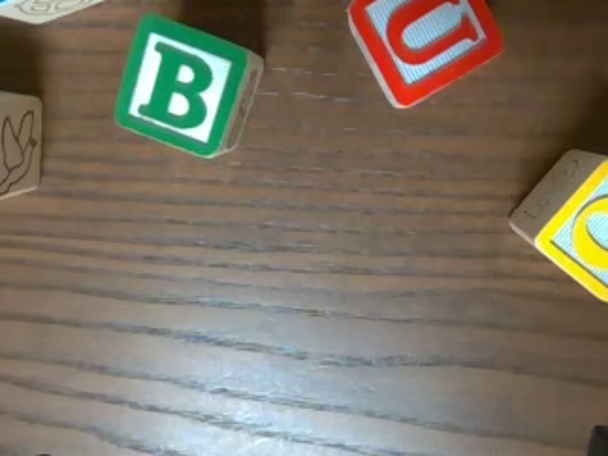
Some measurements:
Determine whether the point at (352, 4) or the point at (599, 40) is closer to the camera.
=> The point at (352, 4)
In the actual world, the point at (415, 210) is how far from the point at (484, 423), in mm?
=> 79 mm
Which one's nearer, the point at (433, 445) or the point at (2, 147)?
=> The point at (2, 147)
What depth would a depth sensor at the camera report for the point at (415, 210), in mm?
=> 194 mm
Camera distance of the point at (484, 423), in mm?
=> 206 mm
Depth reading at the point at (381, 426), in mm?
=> 210 mm
